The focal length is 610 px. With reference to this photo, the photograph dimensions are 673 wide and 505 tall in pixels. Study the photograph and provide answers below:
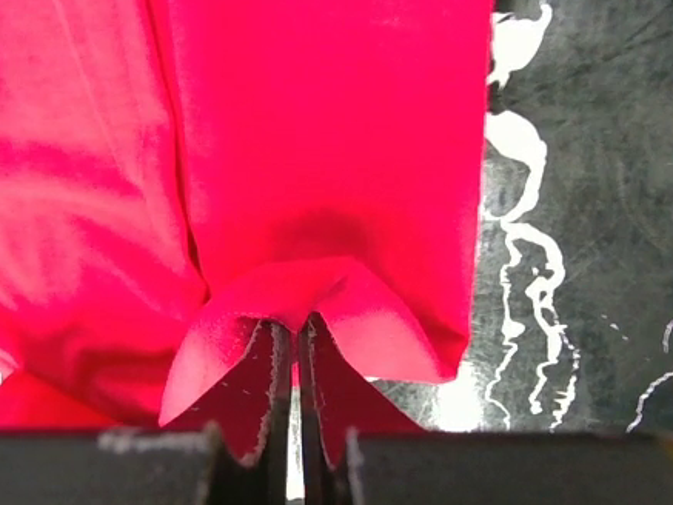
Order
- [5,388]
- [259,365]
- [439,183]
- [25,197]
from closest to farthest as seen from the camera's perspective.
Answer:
[259,365]
[439,183]
[25,197]
[5,388]

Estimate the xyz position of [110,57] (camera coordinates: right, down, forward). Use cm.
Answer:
(-7.0, -6.0, 18.0)

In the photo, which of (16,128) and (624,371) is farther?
(624,371)

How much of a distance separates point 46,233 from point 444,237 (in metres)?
0.141

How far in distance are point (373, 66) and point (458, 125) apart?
0.030 meters

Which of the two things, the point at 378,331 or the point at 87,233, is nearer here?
the point at 378,331

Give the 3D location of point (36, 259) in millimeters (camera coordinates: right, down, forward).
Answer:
(-113, 3, 220)

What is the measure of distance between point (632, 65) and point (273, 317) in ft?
0.393

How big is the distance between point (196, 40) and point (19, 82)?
6.5cm

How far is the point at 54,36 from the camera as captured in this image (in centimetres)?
18.0

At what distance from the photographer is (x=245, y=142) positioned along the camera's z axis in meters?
0.185

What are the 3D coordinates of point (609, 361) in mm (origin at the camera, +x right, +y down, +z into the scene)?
(95, 38, 217)

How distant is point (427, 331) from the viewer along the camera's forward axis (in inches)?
8.07

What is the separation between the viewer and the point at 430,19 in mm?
164

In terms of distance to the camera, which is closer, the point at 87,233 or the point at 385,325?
the point at 385,325

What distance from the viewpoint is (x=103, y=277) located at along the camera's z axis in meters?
0.218

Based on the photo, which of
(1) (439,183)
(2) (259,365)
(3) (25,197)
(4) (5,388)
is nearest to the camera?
(2) (259,365)

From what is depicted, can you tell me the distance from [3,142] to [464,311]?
0.547 feet

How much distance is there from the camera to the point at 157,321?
0.727 ft

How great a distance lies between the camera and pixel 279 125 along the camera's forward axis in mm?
182

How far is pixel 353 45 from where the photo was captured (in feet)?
0.557

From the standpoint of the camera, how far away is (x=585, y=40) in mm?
166

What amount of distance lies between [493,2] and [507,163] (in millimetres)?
47
